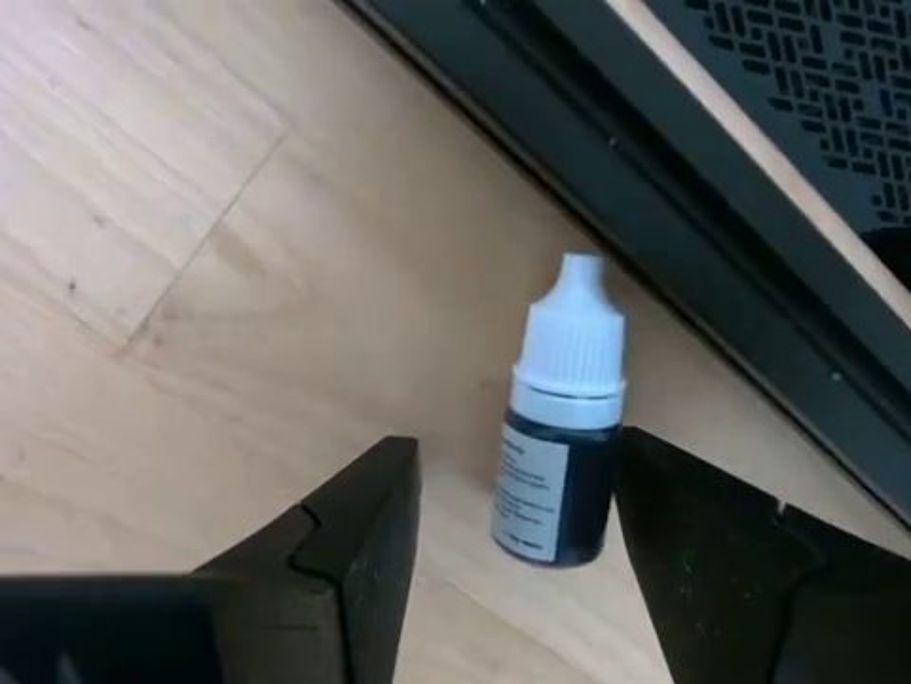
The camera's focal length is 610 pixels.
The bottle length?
It's about 48 millimeters long.
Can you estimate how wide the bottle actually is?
I'd put it at 17 millimeters.
